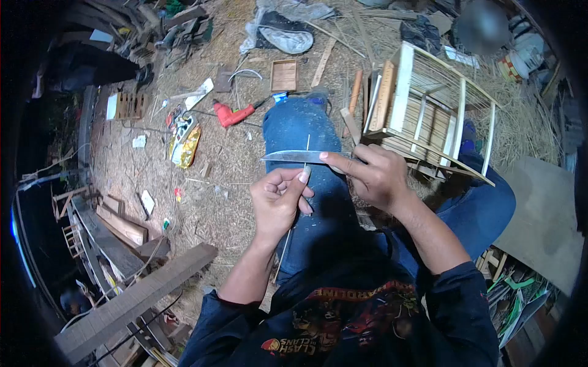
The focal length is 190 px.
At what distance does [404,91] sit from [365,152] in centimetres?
16.4

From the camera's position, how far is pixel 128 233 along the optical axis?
108.5 cm

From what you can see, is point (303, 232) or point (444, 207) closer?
point (303, 232)

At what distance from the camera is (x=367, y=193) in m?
0.272

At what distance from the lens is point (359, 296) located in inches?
11.28

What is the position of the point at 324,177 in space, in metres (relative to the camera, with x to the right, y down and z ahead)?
(0.039, -0.019, 0.316)

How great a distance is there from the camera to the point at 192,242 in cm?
101.1

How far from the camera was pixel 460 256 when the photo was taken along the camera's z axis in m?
0.236

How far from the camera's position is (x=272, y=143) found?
1.009 feet

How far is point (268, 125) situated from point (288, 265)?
1.020 feet

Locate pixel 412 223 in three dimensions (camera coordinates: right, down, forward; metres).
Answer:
(0.182, 0.056, 0.266)

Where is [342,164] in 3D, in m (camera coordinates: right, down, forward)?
(0.059, -0.036, 0.269)

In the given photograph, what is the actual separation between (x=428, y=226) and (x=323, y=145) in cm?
22.4

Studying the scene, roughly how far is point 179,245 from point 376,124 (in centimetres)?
129.6

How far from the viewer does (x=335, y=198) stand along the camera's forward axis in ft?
1.145

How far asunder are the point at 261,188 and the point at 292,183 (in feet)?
0.156

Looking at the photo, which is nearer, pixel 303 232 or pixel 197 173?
pixel 303 232

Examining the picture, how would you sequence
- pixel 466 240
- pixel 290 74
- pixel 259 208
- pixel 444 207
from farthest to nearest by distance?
pixel 290 74
pixel 444 207
pixel 466 240
pixel 259 208

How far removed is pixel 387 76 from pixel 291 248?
0.463 m

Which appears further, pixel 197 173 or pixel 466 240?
pixel 197 173

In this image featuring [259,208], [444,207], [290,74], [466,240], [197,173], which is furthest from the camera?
[197,173]

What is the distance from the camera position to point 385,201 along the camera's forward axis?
263 mm

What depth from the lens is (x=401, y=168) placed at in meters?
0.261
